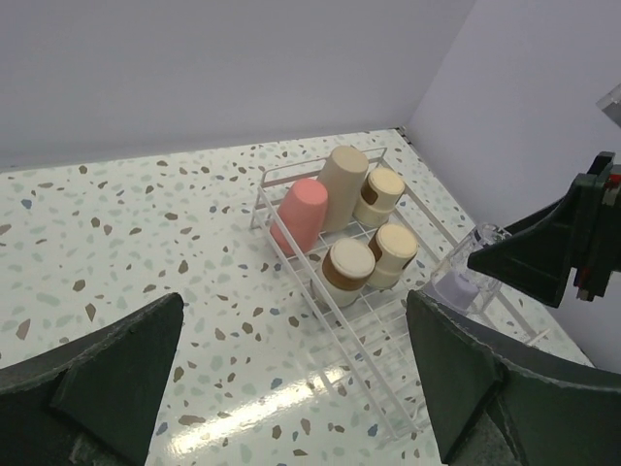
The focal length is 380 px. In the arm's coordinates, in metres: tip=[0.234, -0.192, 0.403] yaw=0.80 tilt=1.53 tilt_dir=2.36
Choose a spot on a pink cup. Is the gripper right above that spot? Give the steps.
Pink cup: pixel (303, 209)
Going straight down, the gripper lands at: (219, 462)
Offset right in the image ≈ 0.061 m
Offset up in the image ≈ 0.289 m
Image right, in the arm's axes = (cos(yaw), sin(yaw)) = (cos(0.80), sin(0.80)) = (0.697, 0.717)
Image up, in the arm's axes = (-sin(yaw), cos(yaw)) = (-0.717, 0.697)
Move = offset right × image right + offset up × image up = 0.061 × (0.697, 0.717) + 0.289 × (-0.717, 0.697) = (-0.165, 0.245) m
Target = tip + move = (0.234, -0.192) + (-0.165, 0.245) = (0.069, 0.053) m
Distance to move = √((-0.165)² + 0.245²) = 0.295 m
Lined up (within 0.02 m)? 0.295 ≥ 0.02, so no
